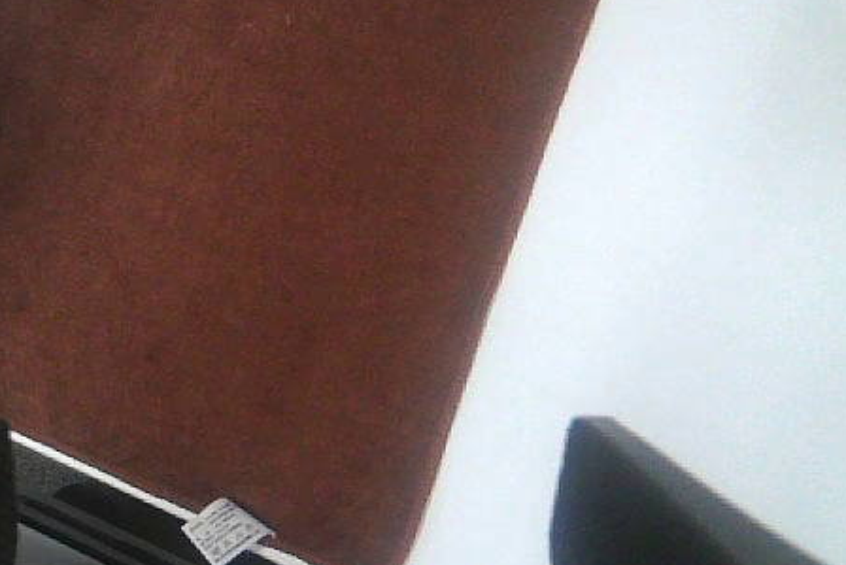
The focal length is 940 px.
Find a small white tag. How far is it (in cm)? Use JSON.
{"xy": [225, 530], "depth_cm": 42.1}
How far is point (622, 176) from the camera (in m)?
0.421
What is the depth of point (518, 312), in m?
0.421
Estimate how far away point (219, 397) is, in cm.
44.6
